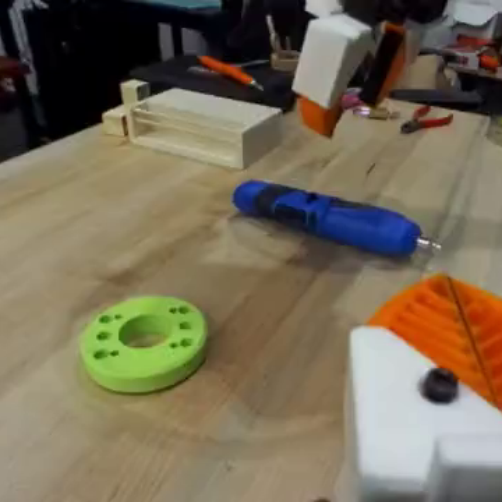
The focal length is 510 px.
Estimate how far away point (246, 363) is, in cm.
38.1
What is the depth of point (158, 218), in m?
0.550
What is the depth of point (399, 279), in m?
0.485
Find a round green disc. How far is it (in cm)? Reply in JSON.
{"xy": [142, 340], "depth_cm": 38.8}
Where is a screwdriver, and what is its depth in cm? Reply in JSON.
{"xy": [360, 225], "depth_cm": 49.7}
